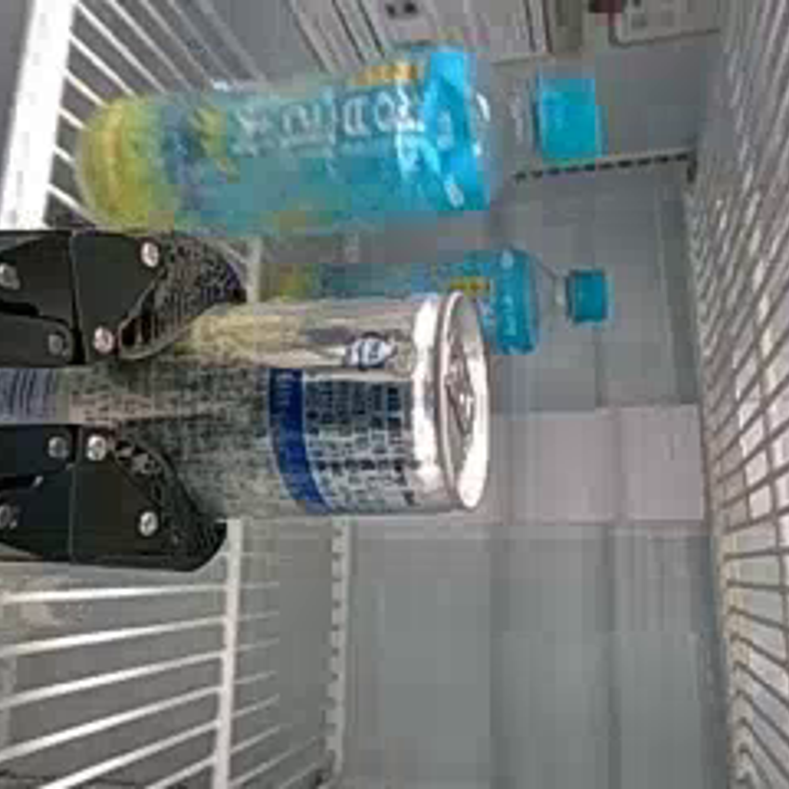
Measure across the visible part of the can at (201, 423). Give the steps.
Actual size ≈ 4.4 cm
Endpoints: (195, 319), (206, 509)
Apparent size = √((206 - 195)² + (509 - 319)²) = 190 px
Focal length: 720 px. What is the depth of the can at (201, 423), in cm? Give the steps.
Depth = focal length × actual size / apparent size = 720 × 4.4 / 190 = 16.7 cm
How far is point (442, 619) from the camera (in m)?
0.53
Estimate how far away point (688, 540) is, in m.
0.51
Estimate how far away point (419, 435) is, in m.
0.15
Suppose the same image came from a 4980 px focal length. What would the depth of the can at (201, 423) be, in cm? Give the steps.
Depth = focal length × actual size / apparent size = 4980 × 4.4 / 190 = 115.3 cm
